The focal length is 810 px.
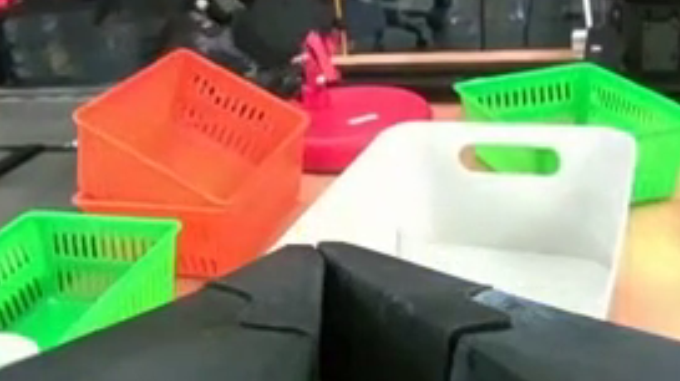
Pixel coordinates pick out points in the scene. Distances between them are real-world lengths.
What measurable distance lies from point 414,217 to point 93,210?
206mm

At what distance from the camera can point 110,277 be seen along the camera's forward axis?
0.478m

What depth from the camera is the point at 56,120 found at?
3299mm

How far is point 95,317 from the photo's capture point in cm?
37.7

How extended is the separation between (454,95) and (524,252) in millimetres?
309

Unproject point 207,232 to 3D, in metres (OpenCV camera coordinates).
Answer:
(-0.082, 0.026, 0.491)

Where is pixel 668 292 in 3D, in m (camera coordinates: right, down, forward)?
(0.177, 0.055, 0.466)

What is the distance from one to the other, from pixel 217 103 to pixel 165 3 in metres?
0.168

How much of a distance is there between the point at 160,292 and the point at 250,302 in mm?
386

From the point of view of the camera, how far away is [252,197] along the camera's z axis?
505 millimetres

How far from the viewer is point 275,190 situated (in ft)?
1.753

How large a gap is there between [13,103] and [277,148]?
3.369 m

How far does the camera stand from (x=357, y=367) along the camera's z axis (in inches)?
3.34

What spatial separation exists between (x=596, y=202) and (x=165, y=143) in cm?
30.7

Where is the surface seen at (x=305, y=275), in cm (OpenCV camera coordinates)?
(-0.4, 0.9, 8.8)

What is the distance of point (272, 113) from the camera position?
581 millimetres

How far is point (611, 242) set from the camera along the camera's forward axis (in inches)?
18.74

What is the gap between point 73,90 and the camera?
3593 mm
